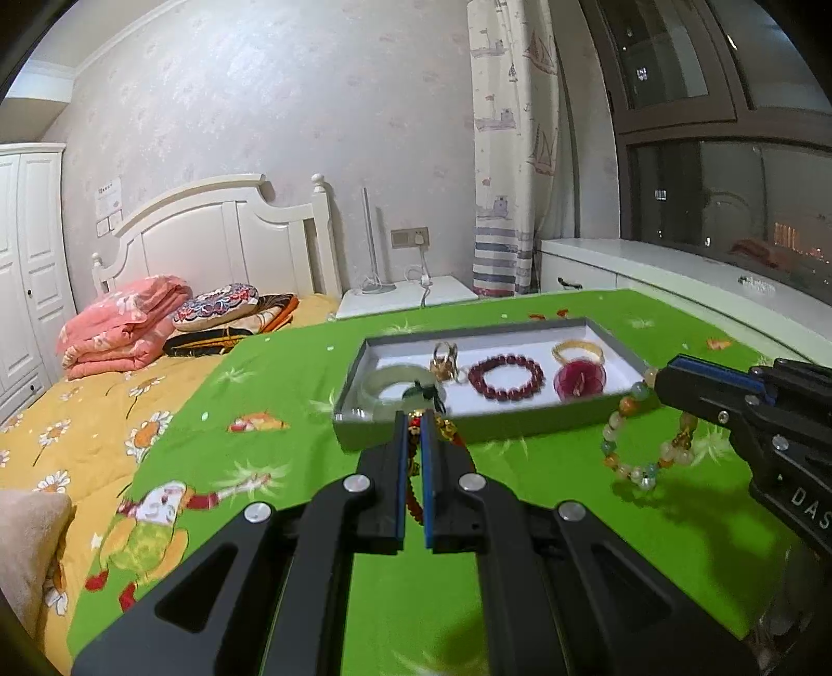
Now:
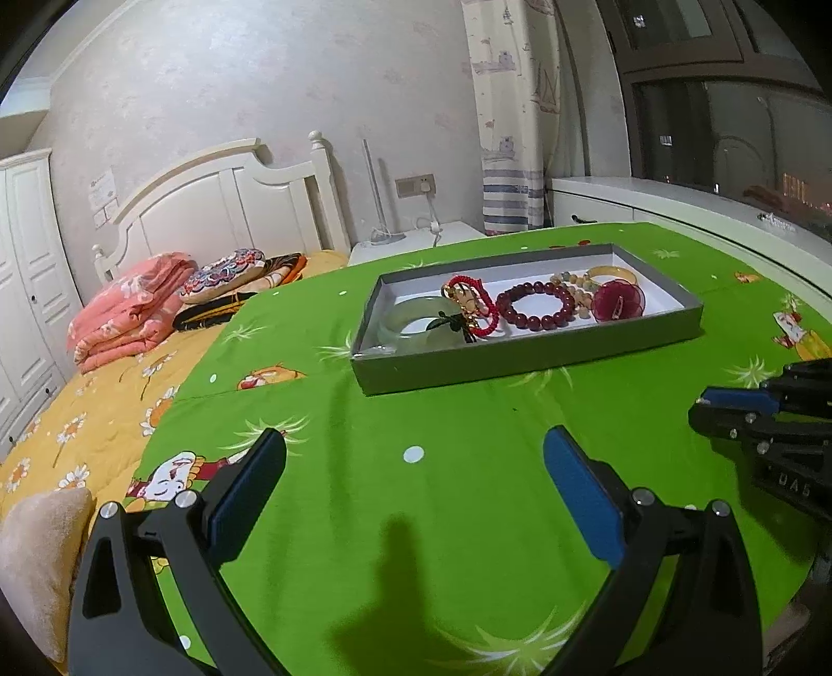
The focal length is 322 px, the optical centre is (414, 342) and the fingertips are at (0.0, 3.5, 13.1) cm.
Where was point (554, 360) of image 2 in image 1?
[514, 431]
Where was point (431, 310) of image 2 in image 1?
[408, 376]
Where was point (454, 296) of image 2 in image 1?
[430, 365]
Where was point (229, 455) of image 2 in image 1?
[218, 491]
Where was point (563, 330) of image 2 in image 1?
[526, 405]
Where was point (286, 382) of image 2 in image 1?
[272, 430]
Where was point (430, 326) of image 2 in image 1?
[405, 394]
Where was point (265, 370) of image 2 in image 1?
[254, 416]
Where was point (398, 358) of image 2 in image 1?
[373, 423]
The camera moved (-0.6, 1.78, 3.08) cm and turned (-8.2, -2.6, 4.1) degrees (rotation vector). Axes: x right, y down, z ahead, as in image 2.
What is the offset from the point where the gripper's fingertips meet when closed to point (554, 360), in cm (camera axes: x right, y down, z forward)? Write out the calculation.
Same point in image 1: (514, 431)
Lens distortion: too large to triangulate
Depth ≈ 21.3 cm
Right of the camera ≈ 9.9 cm
Down from the camera ≈ 1.3 cm
From the fingertips = (right, down, depth) − fingertips = (9.9, 1.3, 21.3) − (0.0, 3.5, 13.1) = (9.9, -2.2, 8.2) cm
Is that point where the fingertips would close? no
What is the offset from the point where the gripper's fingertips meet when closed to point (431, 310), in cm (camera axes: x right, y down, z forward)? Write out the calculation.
Same point in image 1: (408, 376)
Lens distortion: small
With the camera's turn undone = (408, 376) rotated by (8.2, 2.6, -4.1) degrees = (423, 330)
Parallax in y = 330 − 310 = 20 px
Pixels from centre = 330 − 342 = -12 px
Depth = (focal length × move down − pixels from centre × move ahead) / parallax = (322 × 1.78 − (-12) × 3.08) / 20 = (573.16 − (-36.96)) / 20 = 610.12 / 20 = 30.5 cm
Right of the camera = (x − centre x) × depth / focal length = (431 − 414) × 30.5 / 322 = 1.6 cm
Down from the camera = (y − centre y) × depth / focal length = (310 − 342) × 30.5 / 322 = -3.0 cm
From the fingertips = (right, down, depth) − fingertips = (1.6, -3.0, 30.5) − (0.0, 3.5, 13.1) = (1.6, -6.5, 17.4) cm
Is that point where the fingertips would close? no
